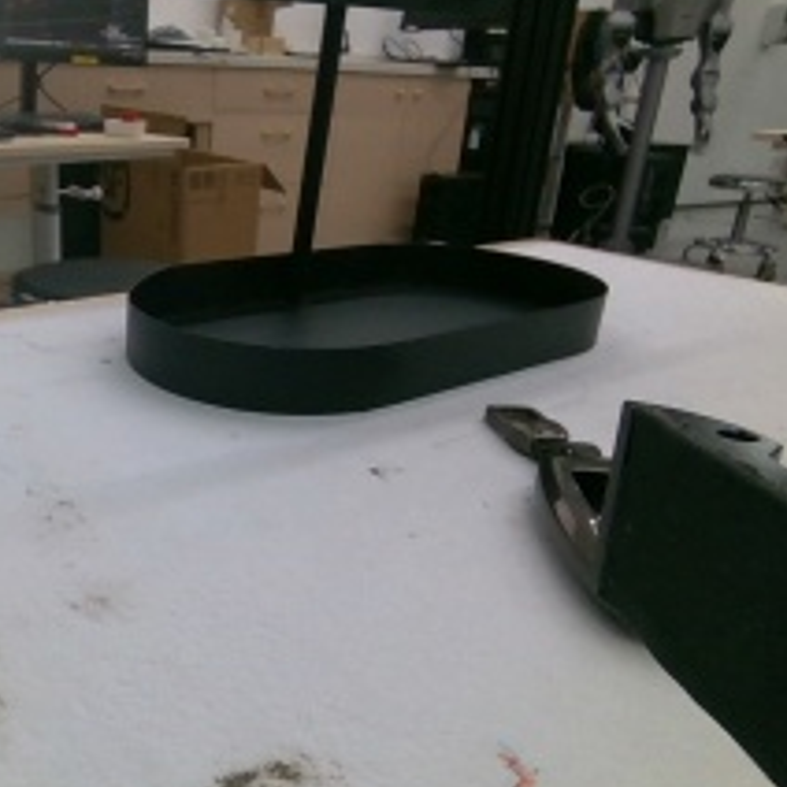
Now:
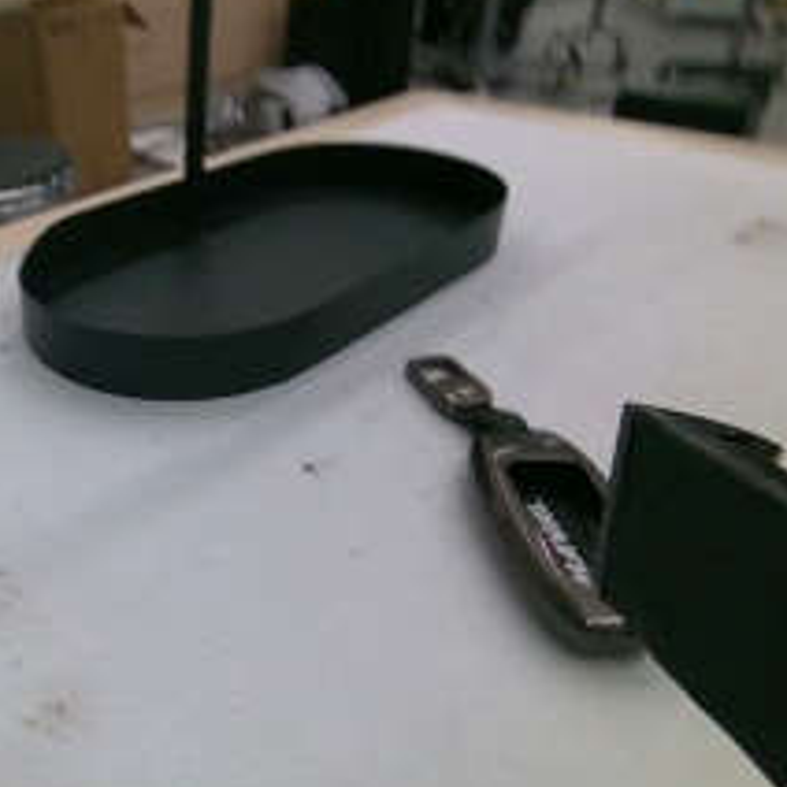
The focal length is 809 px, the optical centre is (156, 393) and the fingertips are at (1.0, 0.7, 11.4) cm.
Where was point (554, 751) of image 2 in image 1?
[591, 704]
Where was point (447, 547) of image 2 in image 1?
[505, 543]
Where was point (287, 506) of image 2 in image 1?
[350, 495]
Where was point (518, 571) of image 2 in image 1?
[579, 568]
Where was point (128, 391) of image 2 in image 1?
[212, 399]
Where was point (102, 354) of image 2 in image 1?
[193, 361]
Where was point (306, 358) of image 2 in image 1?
[389, 394]
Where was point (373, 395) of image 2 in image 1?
[450, 430]
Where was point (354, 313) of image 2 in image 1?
[441, 366]
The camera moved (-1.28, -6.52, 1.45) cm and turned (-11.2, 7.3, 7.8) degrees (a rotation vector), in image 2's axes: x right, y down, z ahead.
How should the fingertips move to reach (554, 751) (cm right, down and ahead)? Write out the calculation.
Match in image 1: (591, 704)
Lens distortion: small
Without the rotation = (591, 704) rotated by (11.2, -7.3, -7.8) degrees = (474, 473)
Disparity in y = 473 − 751 = -278 px
Pixels from centre = 473 − 393 = 80 px
Depth = (focal length × move down − pixels from centre × move ahead) ÷ disparity = (809 × (-6.52) − 80 × 1.45) ÷ (-278) = (-5274.68 − 116) ÷ (-278) = -5390.68 ÷ (-278) = 19.4 cm
Right of the camera ≈ 9.7 cm
Down from the camera ≈ 8.7 cm
From the fingertips = (right, down, depth) − fingertips = (9.7, 8.7, 19.4) − (1.0, 0.7, 11.4) = (8.7, 8.0, 8.0) cm
Between the fingers? no
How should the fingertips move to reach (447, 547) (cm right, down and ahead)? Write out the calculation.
Match in image 1: (505, 543)
Lens distortion: small
Without the rotation = (505, 543) rotated by (11.2, -7.3, -7.8) degrees = (391, 341)
Disparity in y = 341 − 547 = -206 px
Pixels from centre = 341 − 393 = -52 px
Depth = (focal length × move down − pixels from centre × move ahead) ÷ disparity = (809 × (-6.52) − (-52) × 1.45) ÷ (-206) = (-5274.68 − (-75.4)) ÷ (-206) = -5199.28 ÷ (-206) = 25.2 cm
Right of the camera = (x − centre x) × depth ÷ focal length = (447 − 156) × 25.2 ÷ 809 = 9.1 cm
Down from the camera = (y − centre y) × depth ÷ focal length = (547 − 393) × 25.2 ÷ 809 = 4.8 cm
From the fingertips = (right, down, depth) − fingertips = (9.1, 4.8, 25.2) − (1.0, 0.7, 11.4) = (8.1, 4.1, 13.8) cm
Between the fingers? no
